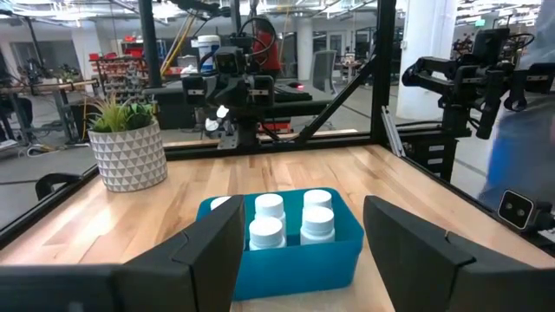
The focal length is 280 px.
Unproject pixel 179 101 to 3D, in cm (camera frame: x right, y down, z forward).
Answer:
(-42.8, -24.1, 118.9)

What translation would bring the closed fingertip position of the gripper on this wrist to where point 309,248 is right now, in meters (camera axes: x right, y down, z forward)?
(0.024, 0.086, 0.218)

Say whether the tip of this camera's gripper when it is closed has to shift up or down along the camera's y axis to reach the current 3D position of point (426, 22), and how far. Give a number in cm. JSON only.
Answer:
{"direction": "up", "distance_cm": 180.2}

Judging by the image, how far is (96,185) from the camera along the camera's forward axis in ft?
2.376

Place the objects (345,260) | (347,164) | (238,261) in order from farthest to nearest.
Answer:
(347,164) → (345,260) → (238,261)

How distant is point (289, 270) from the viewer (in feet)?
1.112

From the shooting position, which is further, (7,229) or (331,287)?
(7,229)

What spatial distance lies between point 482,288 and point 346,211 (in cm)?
34.4

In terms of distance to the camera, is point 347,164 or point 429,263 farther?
point 347,164

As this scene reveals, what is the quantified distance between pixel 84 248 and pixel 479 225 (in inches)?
26.18

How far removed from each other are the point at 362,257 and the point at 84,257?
0.434 meters

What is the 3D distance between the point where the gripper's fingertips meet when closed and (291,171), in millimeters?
649

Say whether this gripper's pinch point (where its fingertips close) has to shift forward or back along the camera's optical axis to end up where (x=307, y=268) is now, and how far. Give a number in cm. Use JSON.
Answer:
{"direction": "forward", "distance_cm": 23.1}

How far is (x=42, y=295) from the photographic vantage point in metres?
0.036

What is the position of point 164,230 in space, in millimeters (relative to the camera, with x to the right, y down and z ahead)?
(-207, 130, 501)

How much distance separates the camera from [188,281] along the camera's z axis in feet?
0.186

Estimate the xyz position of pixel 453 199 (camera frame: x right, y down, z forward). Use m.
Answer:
(0.352, 0.083, 0.563)

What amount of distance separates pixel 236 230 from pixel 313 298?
1.005ft

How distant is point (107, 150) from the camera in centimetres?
60.5

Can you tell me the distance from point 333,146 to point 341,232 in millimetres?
569

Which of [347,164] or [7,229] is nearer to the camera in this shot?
[7,229]

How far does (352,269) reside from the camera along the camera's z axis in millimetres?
351

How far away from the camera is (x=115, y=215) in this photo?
1.856ft

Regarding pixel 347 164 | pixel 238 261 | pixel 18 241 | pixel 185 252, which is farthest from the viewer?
pixel 347 164

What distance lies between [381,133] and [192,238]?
92.0 centimetres

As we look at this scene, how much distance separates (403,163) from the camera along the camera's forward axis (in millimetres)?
780

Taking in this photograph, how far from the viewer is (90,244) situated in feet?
1.546
